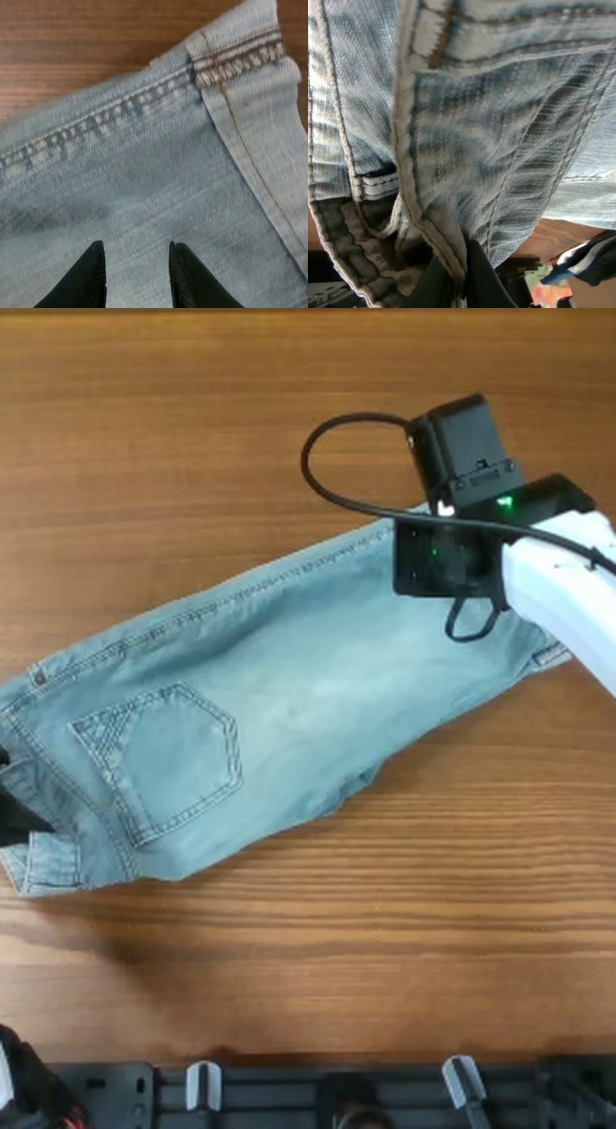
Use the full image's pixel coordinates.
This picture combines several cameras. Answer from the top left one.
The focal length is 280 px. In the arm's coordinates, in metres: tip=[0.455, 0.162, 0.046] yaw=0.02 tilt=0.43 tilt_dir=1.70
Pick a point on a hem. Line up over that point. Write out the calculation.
Hem: at (274, 162)
Going straight down, the gripper lands at: (148, 218)
Gap right in the image ≈ 0.065 m
Gap up in the image ≈ 0.030 m
Image right, in the arm's axes = (cos(yaw), sin(yaw)) = (cos(0.02), sin(0.02)) = (1.000, 0.020)
Image up, in the arm's axes = (-sin(yaw), cos(yaw)) = (-0.020, 1.000)
Move = gap right * image right + gap up * image up = 0.065 * (1.000, 0.020) + 0.030 * (-0.020, 1.000) = (0.064, 0.031) m
Target = tip + move = (0.455, 0.162) + (0.064, 0.031) = (0.519, 0.193) m
Distance to move = sqrt(0.064^2 + 0.031^2) = 0.071 m
Lined up before moving (within 0.02 m)? 0.071 >= 0.02, so no
